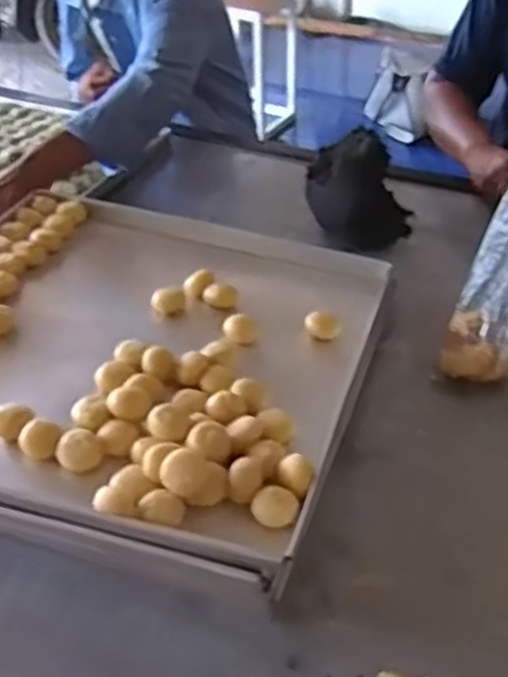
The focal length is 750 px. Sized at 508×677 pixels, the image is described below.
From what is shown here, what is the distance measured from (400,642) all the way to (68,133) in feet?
2.799

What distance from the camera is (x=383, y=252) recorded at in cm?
111.1

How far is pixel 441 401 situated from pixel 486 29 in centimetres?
77.9

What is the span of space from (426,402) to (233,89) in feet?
3.386

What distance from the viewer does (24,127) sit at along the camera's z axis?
1.443 metres

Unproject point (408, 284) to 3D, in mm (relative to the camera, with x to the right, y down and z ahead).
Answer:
(217, -75, 1047)

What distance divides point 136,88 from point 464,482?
0.786m

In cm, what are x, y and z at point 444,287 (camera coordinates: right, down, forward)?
(27.0, -7.2, 105.5)

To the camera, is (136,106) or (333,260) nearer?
(333,260)

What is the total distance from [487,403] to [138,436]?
0.412 metres

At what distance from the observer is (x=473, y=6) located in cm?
132.0

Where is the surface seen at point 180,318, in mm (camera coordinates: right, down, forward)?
(-86, -23, 887)

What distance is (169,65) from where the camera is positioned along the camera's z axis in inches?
49.15

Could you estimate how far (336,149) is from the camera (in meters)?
1.076

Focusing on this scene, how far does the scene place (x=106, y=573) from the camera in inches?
27.37

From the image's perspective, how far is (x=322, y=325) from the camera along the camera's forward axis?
85.9cm

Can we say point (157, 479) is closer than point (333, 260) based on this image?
Yes

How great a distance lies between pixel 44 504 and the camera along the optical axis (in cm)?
61.9

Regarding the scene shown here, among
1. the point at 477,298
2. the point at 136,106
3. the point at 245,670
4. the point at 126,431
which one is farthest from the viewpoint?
the point at 136,106

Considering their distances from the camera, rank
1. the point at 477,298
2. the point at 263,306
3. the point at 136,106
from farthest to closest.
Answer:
the point at 136,106
the point at 263,306
the point at 477,298

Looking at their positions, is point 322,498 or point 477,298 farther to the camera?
point 477,298

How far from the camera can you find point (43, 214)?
1040mm

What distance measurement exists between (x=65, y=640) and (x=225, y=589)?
14.1 cm
